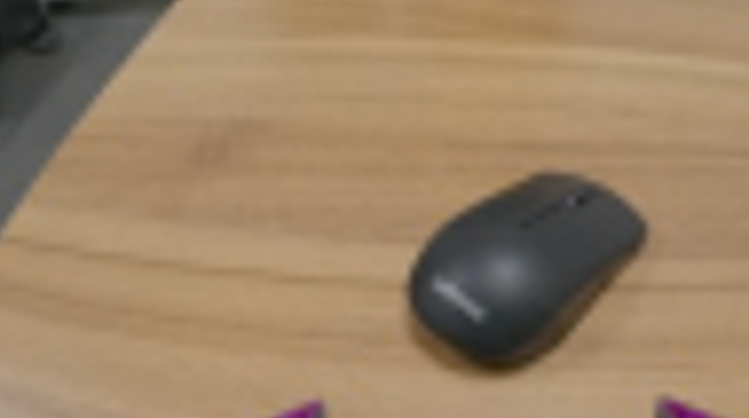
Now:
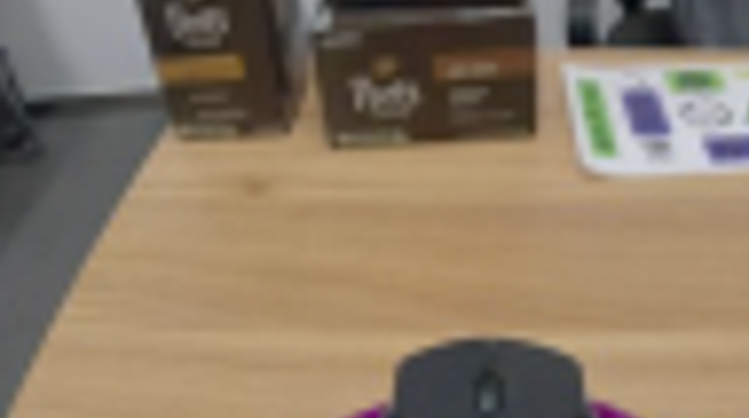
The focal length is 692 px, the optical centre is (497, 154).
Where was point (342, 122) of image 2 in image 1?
out of view
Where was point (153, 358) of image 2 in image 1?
[242, 58]
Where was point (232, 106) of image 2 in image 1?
out of view
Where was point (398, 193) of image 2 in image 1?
out of view
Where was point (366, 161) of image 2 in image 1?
out of view
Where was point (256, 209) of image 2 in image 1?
out of view
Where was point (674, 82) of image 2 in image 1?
out of view
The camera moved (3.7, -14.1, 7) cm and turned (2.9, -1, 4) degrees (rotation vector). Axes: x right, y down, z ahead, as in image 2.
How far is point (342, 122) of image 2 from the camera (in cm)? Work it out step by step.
In image 1: out of view, so can't triangulate
Depth by eye ≈ 46.6 cm
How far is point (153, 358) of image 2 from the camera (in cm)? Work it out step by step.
In image 1: (242, 58)
Lens distortion: too large to triangulate
Depth by eye ≈ 33.7 cm
